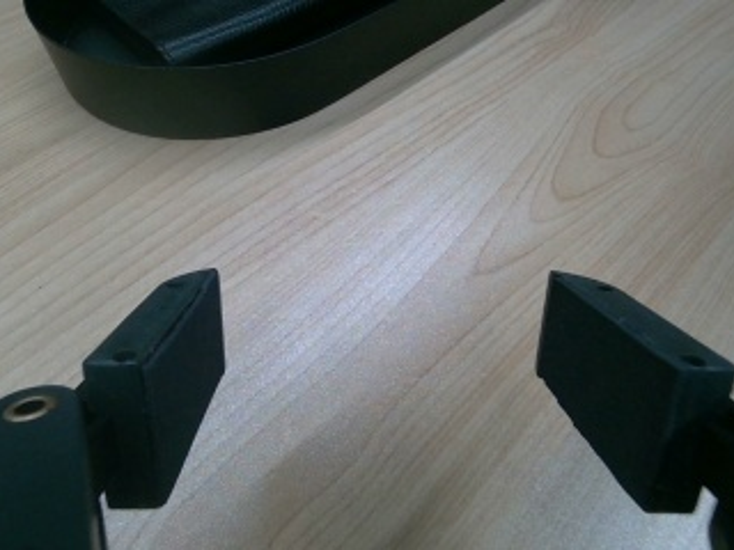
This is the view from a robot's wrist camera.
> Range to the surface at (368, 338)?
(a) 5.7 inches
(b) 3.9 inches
a
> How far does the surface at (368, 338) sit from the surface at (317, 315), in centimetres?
1.7 centimetres
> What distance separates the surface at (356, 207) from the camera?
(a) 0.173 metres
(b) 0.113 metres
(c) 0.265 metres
a
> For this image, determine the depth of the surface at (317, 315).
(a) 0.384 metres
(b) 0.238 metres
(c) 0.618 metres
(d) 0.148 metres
d
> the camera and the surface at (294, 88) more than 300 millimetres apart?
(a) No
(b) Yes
a
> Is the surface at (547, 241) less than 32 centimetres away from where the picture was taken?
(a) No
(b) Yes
b
